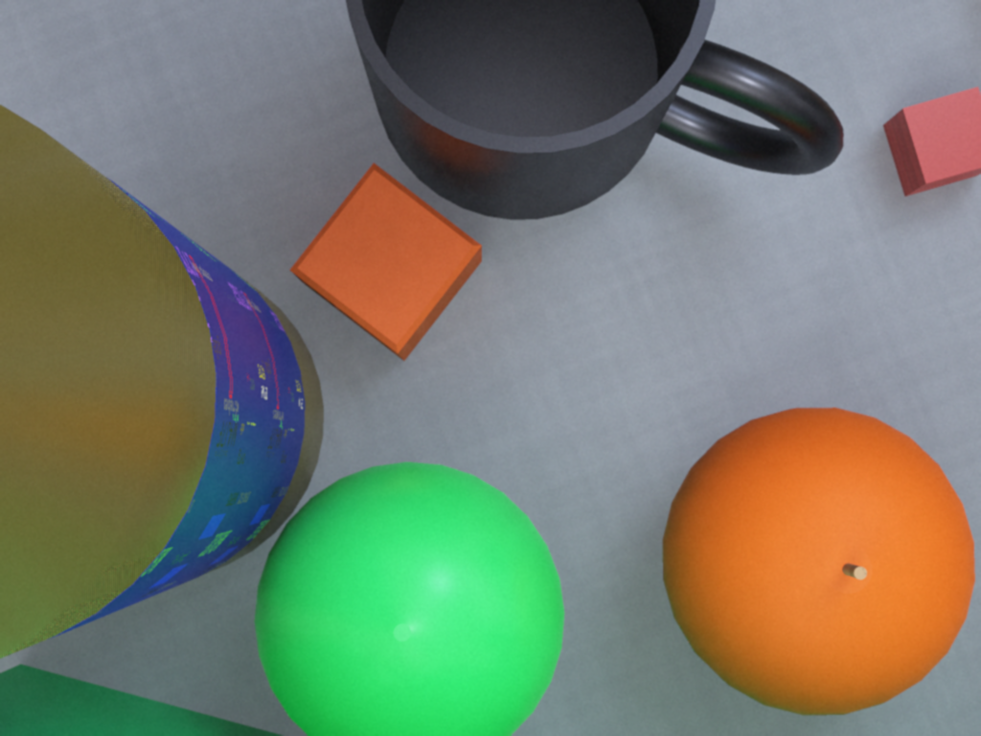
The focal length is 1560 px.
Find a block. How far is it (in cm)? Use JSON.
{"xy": [937, 141], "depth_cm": 36.0}
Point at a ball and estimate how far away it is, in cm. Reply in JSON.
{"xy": [409, 608], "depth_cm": 30.6}
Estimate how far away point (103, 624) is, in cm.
37.1
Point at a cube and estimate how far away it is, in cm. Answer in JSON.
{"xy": [388, 262], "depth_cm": 34.6}
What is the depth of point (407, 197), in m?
0.35
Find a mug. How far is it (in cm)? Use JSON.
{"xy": [571, 90], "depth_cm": 37.5}
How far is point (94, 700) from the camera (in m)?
0.35
